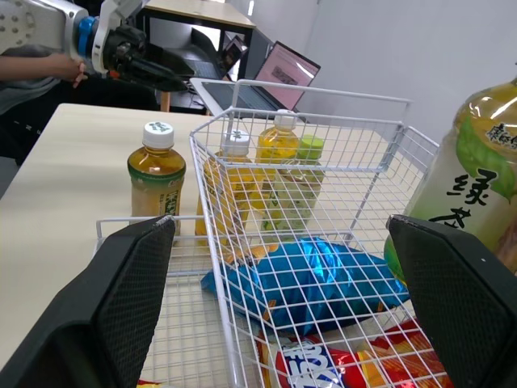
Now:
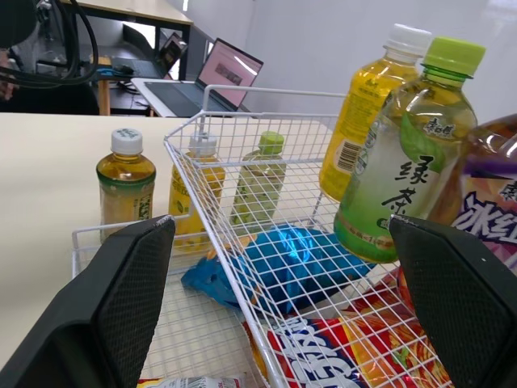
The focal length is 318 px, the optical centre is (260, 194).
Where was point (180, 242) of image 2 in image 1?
[204, 243]
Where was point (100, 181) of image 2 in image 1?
[130, 173]
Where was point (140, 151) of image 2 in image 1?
[171, 145]
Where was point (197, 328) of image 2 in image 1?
[208, 335]
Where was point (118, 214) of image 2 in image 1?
[144, 208]
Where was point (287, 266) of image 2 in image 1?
[310, 284]
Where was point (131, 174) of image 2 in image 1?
[159, 168]
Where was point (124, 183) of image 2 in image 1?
[151, 177]
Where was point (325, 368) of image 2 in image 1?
out of view
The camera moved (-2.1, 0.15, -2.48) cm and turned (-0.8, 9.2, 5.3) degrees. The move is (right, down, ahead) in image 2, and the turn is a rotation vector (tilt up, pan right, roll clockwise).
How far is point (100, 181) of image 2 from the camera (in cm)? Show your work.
In image 1: (130, 173)
Lens distortion: small
Corrected for the turn = (130, 173) rotated by (0.8, -9.2, -5.3) degrees = (64, 182)
Disparity in x = 64 − 100 = -36 px
Pixels from centre = 64 − 260 = -196 px
Depth = (focal length × move right − pixels from centre × move ahead) ÷ disparity = (318 × (-2.1) − (-196) × (-2.48)) ÷ (-36) = (-667.8 − 486.08) ÷ (-36) = -1153.88 ÷ (-36) = 32.1 cm
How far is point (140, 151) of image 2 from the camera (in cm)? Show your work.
In image 1: (171, 145)
Lens distortion: small
Corrected for the turn = (171, 145) rotated by (0.8, -9.2, -5.3) degrees = (108, 149)
Disparity in x = 108 − 140 = -32 px
Pixels from centre = 108 − 260 = -152 px
Depth = (focal length × move right − pixels from centre × move ahead) ÷ disparity = (318 × (-2.1) − (-152) × (-2.48)) ÷ (-32) = (-667.8 − 376.96) ÷ (-32) = -1044.76 ÷ (-32) = 32.6 cm
